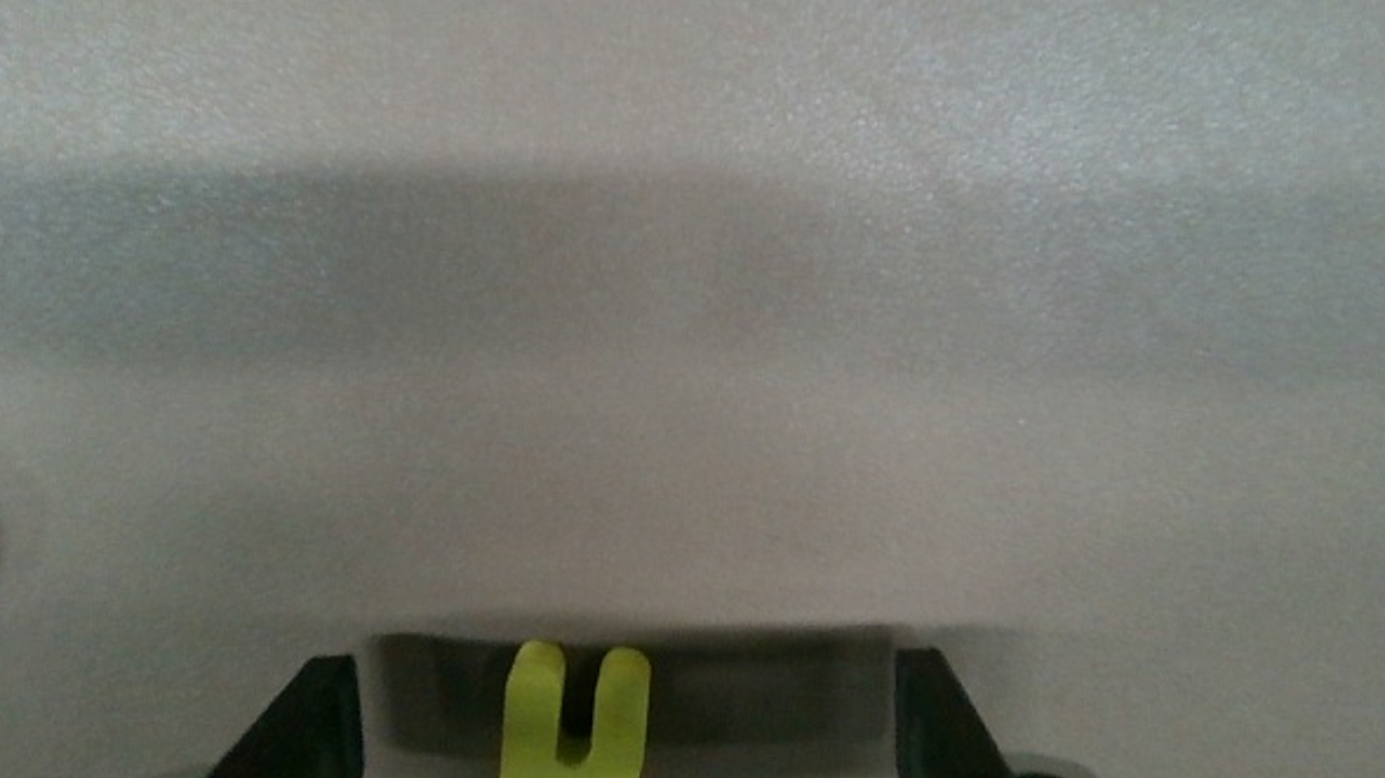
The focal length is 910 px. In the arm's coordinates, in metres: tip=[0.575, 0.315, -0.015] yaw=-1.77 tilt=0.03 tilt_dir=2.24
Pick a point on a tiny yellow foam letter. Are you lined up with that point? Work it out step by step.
Tiny yellow foam letter: pixel (551, 769)
Where the gripper would land: (629, 663)
Gap right in the image: about -0.011 m
Gap up in the image: about -0.006 m
Image right, in the arm's axes = (cos(yaw), sin(yaw)) = (cos(-1.77), sin(-1.77)) = (-0.198, -0.980)
Image up, in the arm's axes = (-sin(yaw), cos(yaw)) = (0.980, -0.198)
Move = gap right * image right + gap up * image up = -0.011 * (-0.198, -0.980) + (-0.006) * (0.980, -0.198) = (-0.004, 0.012) m
Target = tip + move = (0.575, 0.315) + (-0.004, 0.012) = (0.571, 0.327) m
Distance to move = sqrt((-0.004)^2 + 0.012^2) = 0.013 m
Lined up (within 0.02 m)? 0.013 < 0.02, so yes
